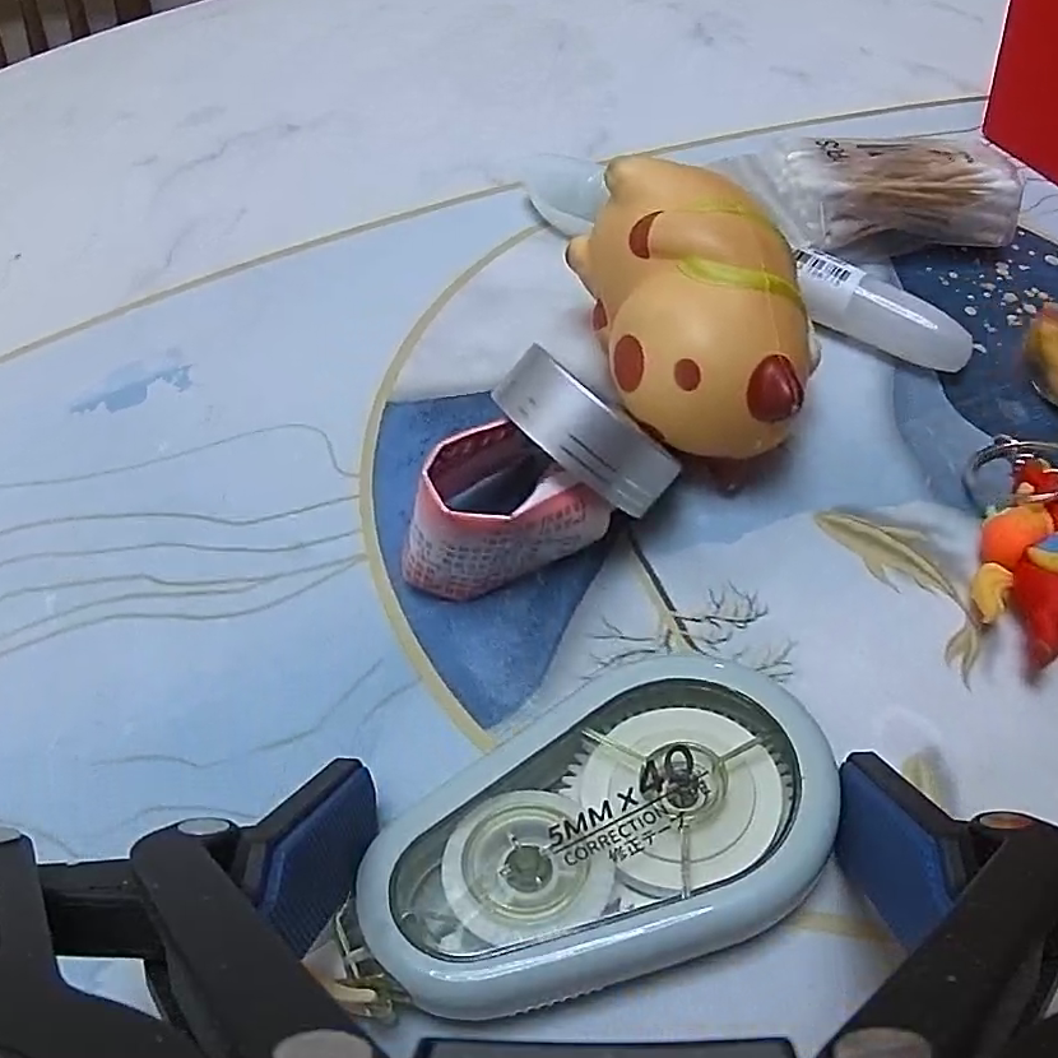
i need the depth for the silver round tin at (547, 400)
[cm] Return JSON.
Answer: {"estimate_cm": 17.9}
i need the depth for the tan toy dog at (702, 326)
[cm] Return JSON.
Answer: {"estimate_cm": 19.0}
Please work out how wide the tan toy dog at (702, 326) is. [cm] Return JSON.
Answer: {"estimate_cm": 4.6}
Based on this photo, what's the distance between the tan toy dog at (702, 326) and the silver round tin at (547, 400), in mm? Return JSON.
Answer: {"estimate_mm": 37}
